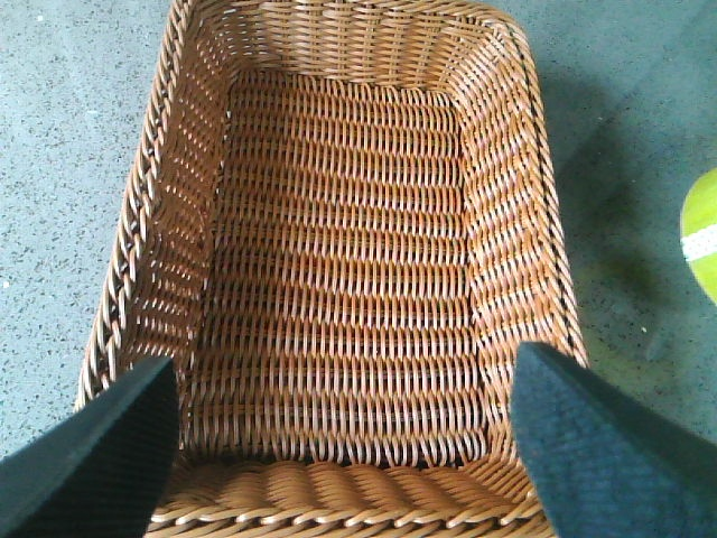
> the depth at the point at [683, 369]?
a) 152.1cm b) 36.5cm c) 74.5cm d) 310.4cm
b) 36.5cm
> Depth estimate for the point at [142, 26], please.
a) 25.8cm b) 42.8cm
b) 42.8cm
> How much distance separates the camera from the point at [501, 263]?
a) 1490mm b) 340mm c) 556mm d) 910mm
b) 340mm
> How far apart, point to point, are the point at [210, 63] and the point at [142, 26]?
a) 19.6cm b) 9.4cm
b) 9.4cm
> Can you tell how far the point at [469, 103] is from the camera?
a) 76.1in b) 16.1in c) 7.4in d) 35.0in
b) 16.1in
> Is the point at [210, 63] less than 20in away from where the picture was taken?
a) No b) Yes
b) Yes
